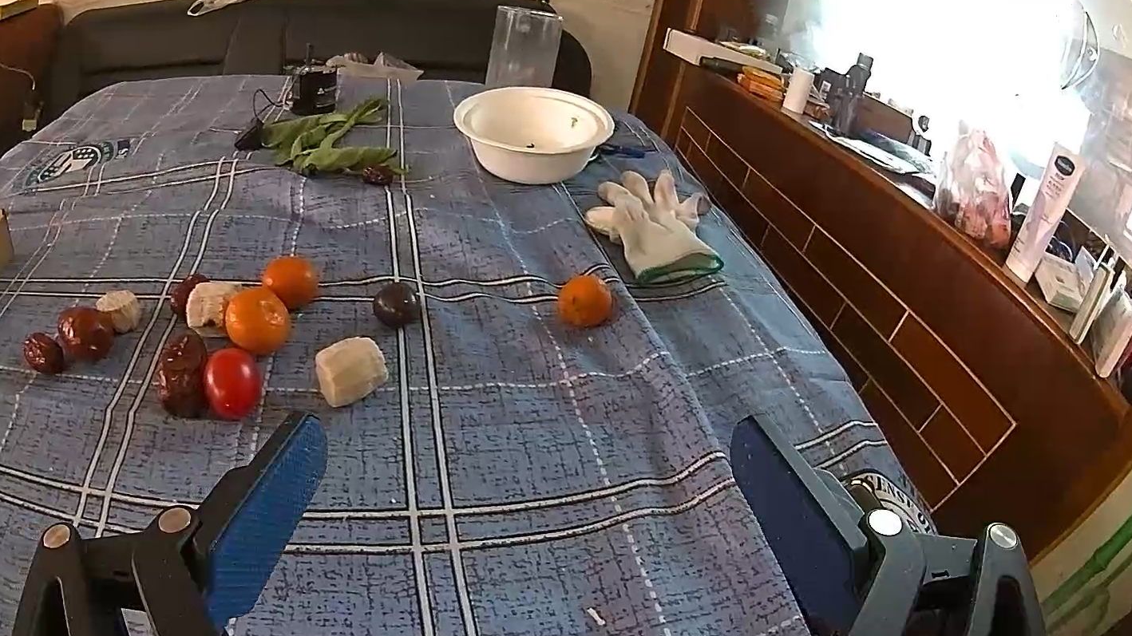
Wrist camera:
The white bowl or the dark plum, farther from camera? Format: JSON

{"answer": "white bowl"}

Please tell me the depth of the blue plaid tablecloth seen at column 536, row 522 as seen from the camera. Give it in mm. Format: JSON

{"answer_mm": 180}

Out of the pale chunk and the lone orange, which one is the farther away? Format: JSON

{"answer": "lone orange"}

From where the camera stands, is the white glove or the dark red date closer? Format: JSON

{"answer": "dark red date"}

Let me check the distance from the lone orange seen at column 584, row 301 to the white glove seen at column 652, row 223. Give it in mm. Format: JSON

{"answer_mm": 125}

How far are the dark red date seen at column 183, row 374 and the pale chunk seen at column 350, row 370 from each other? Give it in mm. Format: JSON

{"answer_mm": 80}

Find the real distance, not the image one, between the blue plaid tablecloth and the dark plum seen at column 397, row 305. Give it in mm. Format: JSON

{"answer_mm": 136}

